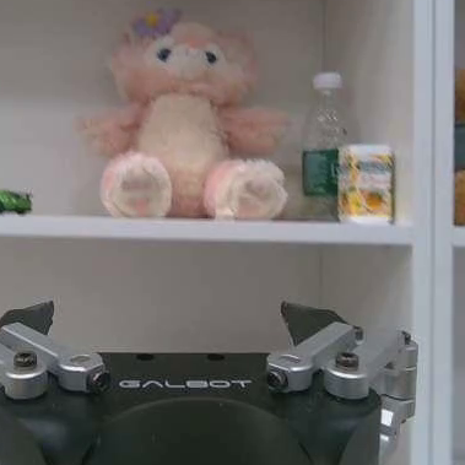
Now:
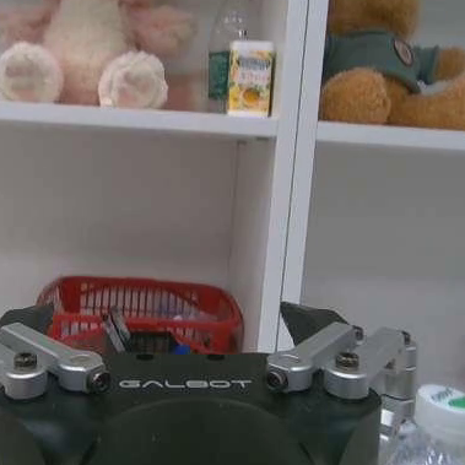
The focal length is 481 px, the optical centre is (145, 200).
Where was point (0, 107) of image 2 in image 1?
[120, 224]
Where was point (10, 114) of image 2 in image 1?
[131, 231]
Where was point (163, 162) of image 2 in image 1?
[245, 258]
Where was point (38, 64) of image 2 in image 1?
[156, 176]
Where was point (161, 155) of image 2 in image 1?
[243, 250]
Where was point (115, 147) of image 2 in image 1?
[195, 245]
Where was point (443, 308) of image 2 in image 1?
out of view
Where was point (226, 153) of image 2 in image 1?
[309, 246]
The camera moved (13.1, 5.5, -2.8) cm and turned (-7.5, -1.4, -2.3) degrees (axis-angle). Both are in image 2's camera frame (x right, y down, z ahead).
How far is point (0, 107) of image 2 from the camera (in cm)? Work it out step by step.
Same point in image 1: (120, 224)
Lens distortion: small
Without the rotation = (120, 224) rotated by (7.5, 1.4, 2.3) degrees = (132, 160)
Shift in x = 132 − 0 = 132 px
Pixels from centre = 132 − 145 = -13 px
Depth = (focal length × move right − pixels from centre × move ahead) ÷ shift = (481 × 13.1 − (-13) × (-2.8)) ÷ 132 = (6301.1 − 36.4) ÷ 132 = 6264.7 ÷ 132 = 47.5 cm
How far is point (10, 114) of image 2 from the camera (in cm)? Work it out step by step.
Same point in image 1: (131, 231)
Lens distortion: small
Without the rotation = (131, 231) rotated by (7.5, 1.4, 2.3) degrees = (143, 168)
Shift in x = 143 − 10 = 133 px
Pixels from centre = 143 − 145 = -2 px
Depth = (focal length × move right − pixels from centre × move ahead) ÷ shift = (481 × 13.1 − (-2) × (-2.8)) ÷ 133 = (6301.1 − 5.6) ÷ 133 = 6295.5 ÷ 133 = 47.3 cm
